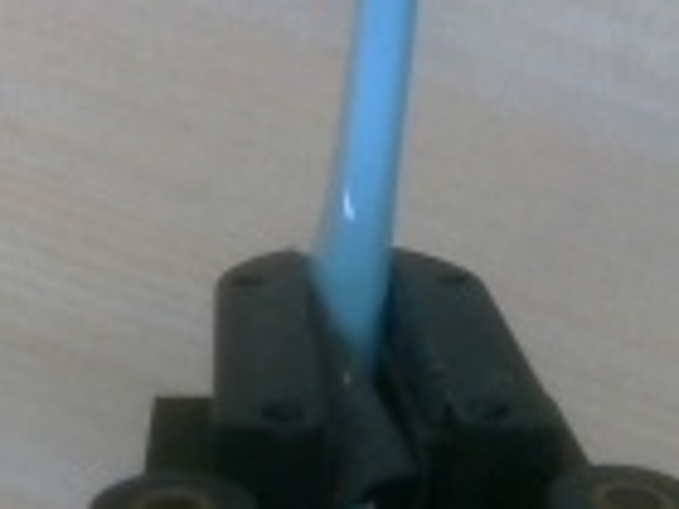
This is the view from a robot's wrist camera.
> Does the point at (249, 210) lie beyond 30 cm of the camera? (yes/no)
No.
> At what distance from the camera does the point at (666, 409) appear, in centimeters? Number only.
16.1
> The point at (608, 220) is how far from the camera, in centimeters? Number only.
16.0
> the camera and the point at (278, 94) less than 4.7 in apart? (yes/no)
No.
